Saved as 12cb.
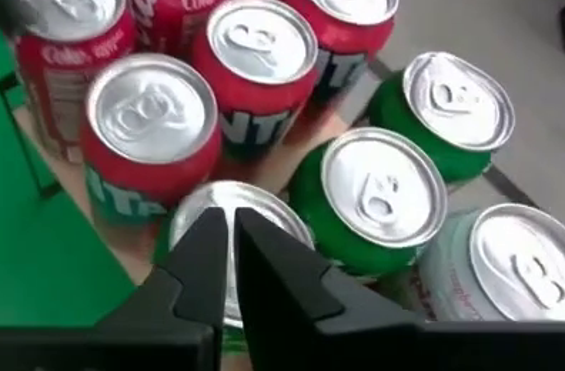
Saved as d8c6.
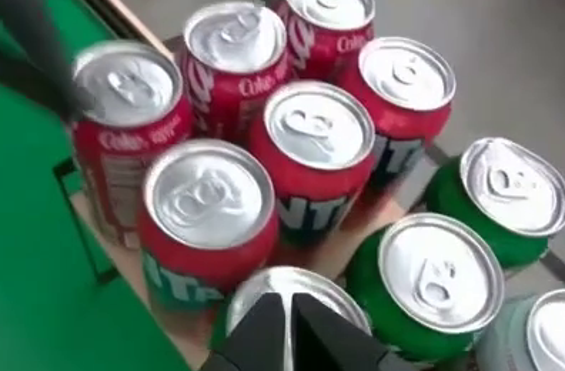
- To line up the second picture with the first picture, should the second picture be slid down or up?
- Up
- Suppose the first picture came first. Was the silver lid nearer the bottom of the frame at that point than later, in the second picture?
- No
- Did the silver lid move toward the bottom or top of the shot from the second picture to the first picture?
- Top
